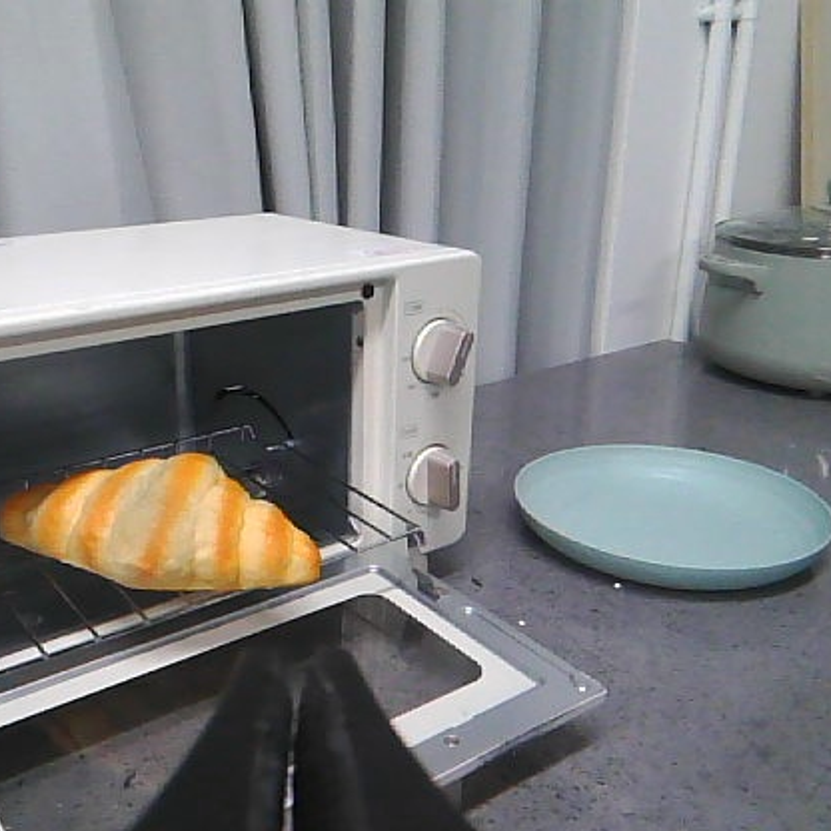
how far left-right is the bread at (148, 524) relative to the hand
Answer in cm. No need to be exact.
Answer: Left 6 cm
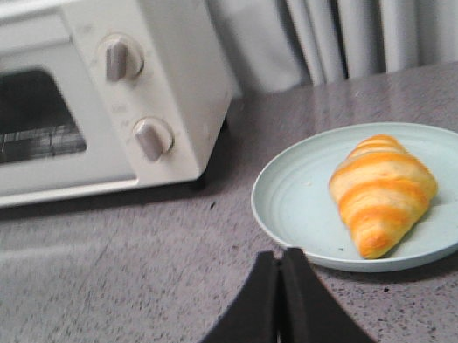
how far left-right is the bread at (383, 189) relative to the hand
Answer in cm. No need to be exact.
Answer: Right 8 cm
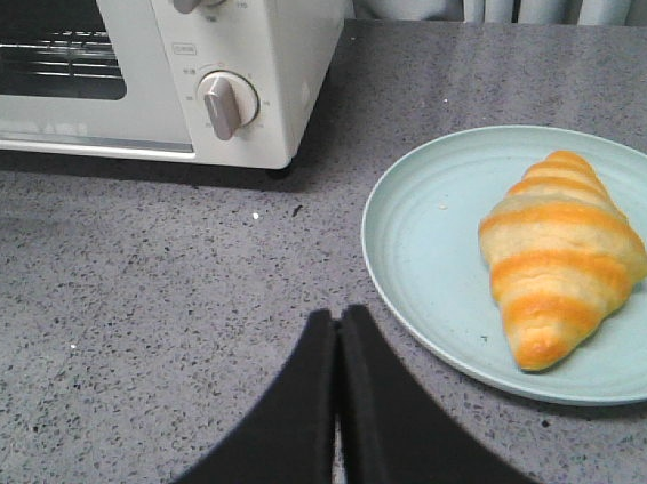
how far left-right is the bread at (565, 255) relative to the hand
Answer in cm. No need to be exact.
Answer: Right 11 cm
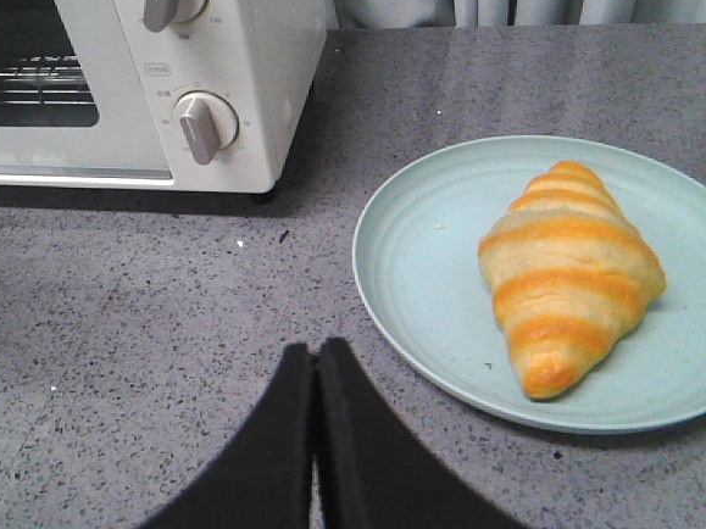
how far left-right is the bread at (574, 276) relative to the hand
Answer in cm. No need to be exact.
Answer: Right 11 cm
